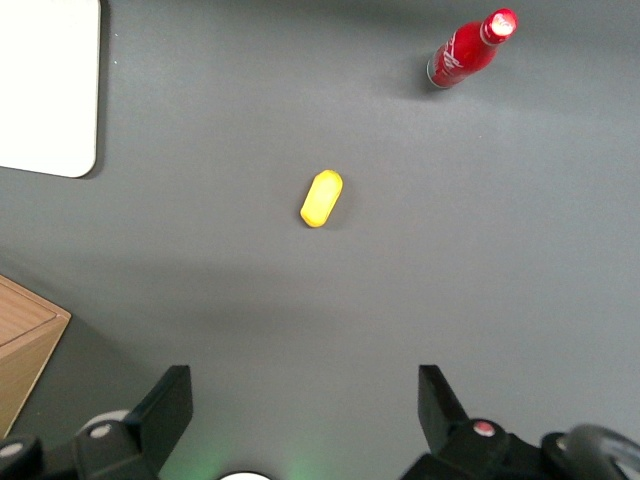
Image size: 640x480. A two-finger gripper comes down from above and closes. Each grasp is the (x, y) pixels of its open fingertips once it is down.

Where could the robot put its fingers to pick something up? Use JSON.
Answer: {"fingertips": [[303, 188], [339, 206]]}

